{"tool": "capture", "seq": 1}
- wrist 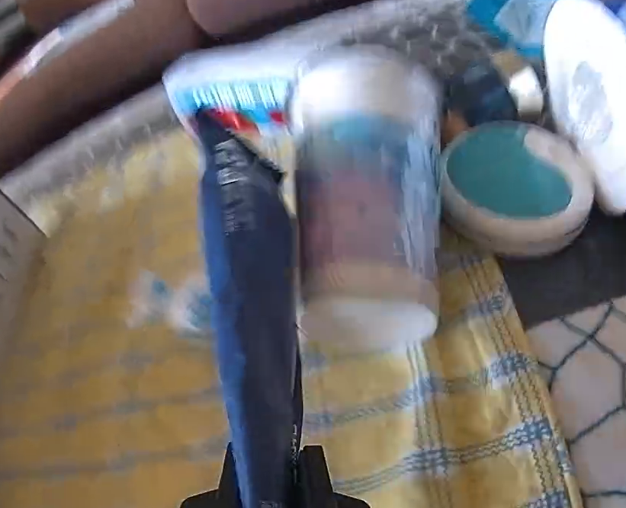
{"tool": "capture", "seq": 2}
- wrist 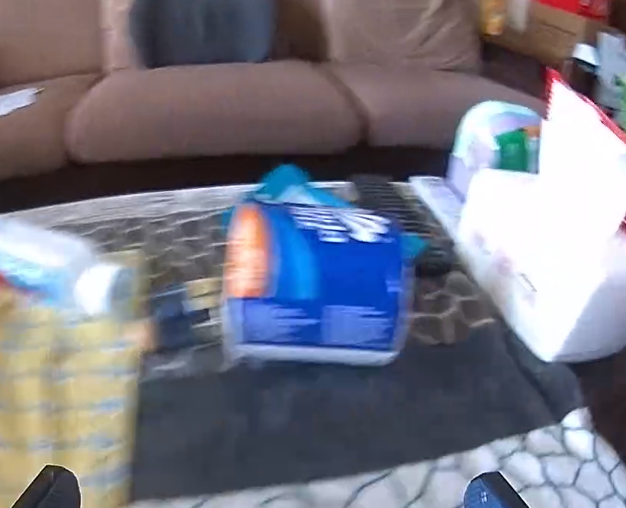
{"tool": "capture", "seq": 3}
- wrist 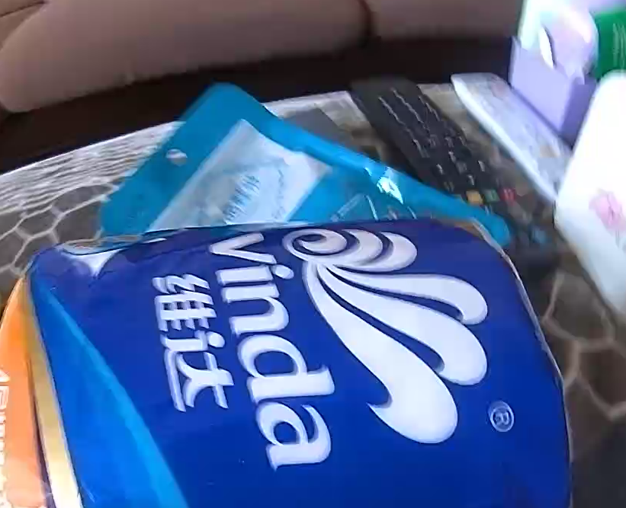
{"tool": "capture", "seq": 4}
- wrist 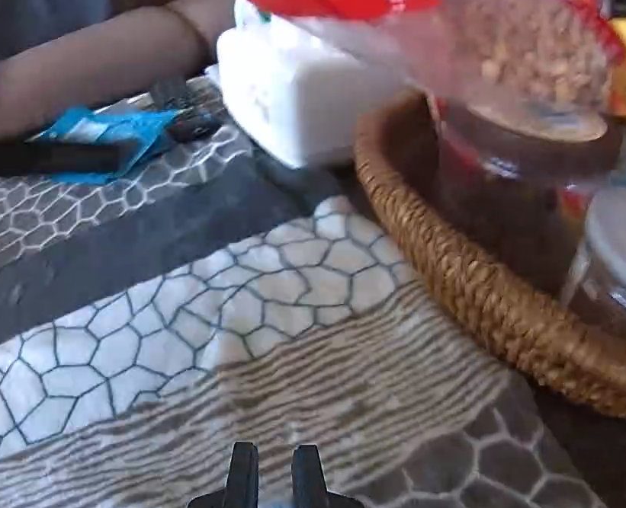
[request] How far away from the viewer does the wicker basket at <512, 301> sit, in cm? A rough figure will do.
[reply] Maybe 17 cm.
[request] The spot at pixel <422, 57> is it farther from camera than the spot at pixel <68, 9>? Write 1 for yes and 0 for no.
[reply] 0
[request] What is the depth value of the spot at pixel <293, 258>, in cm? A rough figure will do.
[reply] Maybe 30 cm.
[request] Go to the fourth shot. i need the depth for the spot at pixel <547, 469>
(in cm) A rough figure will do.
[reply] Maybe 18 cm.
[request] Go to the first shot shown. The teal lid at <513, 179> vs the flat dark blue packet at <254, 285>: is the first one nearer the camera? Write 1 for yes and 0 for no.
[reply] 0
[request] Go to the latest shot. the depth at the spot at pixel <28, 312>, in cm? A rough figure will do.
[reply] 28 cm or so.
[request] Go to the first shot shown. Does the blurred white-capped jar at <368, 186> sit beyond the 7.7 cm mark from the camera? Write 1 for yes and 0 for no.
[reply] 1
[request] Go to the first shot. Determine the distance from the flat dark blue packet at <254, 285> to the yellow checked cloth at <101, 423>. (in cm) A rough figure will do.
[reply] They're about 16 cm apart.
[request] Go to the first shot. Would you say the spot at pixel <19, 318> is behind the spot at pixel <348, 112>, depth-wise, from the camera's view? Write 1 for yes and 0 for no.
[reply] 1
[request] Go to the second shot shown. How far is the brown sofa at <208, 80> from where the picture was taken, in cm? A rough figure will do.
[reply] Close to 100 cm.
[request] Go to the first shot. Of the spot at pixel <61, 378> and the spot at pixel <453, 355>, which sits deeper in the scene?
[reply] Farther: the spot at pixel <61, 378>
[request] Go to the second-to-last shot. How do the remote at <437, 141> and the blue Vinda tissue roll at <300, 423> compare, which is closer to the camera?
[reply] The blue Vinda tissue roll is in front.
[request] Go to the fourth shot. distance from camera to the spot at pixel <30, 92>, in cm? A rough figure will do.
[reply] 86 cm, roughly.
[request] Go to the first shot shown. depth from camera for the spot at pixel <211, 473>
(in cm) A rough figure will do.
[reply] That's 18 cm.
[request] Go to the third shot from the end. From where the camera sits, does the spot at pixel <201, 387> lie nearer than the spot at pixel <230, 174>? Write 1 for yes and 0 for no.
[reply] 1
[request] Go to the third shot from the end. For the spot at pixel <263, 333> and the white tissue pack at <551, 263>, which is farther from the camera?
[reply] The white tissue pack at <551, 263>, it's more distant.
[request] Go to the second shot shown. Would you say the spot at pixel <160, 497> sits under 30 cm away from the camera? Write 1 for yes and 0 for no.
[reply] 1
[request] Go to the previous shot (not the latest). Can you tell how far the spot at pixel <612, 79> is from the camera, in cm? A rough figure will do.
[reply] The camera is 17 cm from the spot at pixel <612, 79>.
